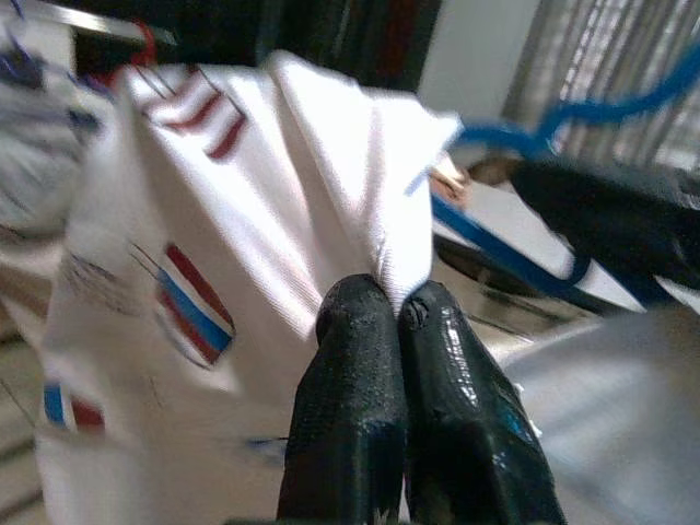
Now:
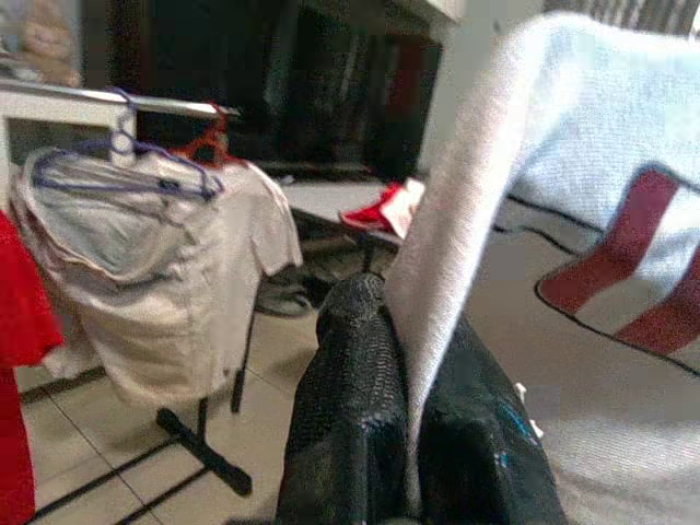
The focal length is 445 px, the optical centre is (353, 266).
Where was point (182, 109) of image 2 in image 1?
[99, 29]
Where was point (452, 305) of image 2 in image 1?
moved
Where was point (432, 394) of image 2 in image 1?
on the gripper
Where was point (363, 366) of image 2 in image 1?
on the gripper
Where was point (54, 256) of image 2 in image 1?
out of view
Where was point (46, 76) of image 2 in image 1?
out of view
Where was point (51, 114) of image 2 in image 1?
out of view
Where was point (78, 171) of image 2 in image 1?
out of view
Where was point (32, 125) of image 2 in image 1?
out of view
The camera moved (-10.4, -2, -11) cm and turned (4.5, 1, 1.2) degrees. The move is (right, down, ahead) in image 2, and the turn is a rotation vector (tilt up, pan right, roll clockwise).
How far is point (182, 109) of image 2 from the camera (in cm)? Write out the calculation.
Same point in image 1: (99, 29)
Lens distortion: small
Corrected for the turn = (99, 29) rotated by (-4.5, -1, -1.2) degrees = (94, 75)
Shift in x = 94 - 182 = -88 px
Pixels from centre = 94 - 353 = -259 px
Depth = (focal length * move right - pixels from centre * move ahead) / shift = (445 * (-10.4) - (-259) * (-11)) / (-88) = (-4628 - 2849) / (-88) = -7477 / (-88) = 85.0 cm
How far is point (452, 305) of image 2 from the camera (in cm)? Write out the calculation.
Same point in image 1: it moved, so can't triangulate
Depth ≈ 6.4 cm
